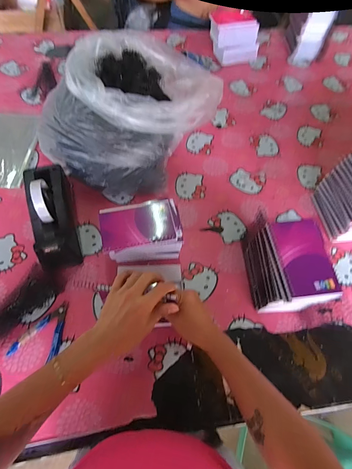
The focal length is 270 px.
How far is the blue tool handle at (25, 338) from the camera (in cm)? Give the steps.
Edges: (5, 355), (49, 317)
Actual size ≈ 10.4 cm
Size in the image = √((49 − 5)² + (355 − 317)²) = 58 px
Distance from the camera = focal length × actual size / size in the image = 270 × 10.4 / 58 = 48.4 cm
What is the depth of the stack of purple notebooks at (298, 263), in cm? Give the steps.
Edges: (244, 264), (332, 264)
Actual size ≈ 15.7 cm
Size in the image = 332 − 244 = 88 px
Distance from the camera = focal length × actual size / size in the image = 270 × 15.7 / 88 = 48.2 cm
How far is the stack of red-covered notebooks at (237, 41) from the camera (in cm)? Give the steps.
Edges: (234, 11), (234, 65)
Actual size ≈ 18.0 cm
Size in the image = 65 − 11 = 54 px
Distance from the camera = focal length × actual size / size in the image = 270 × 18.0 / 54 = 90.0 cm
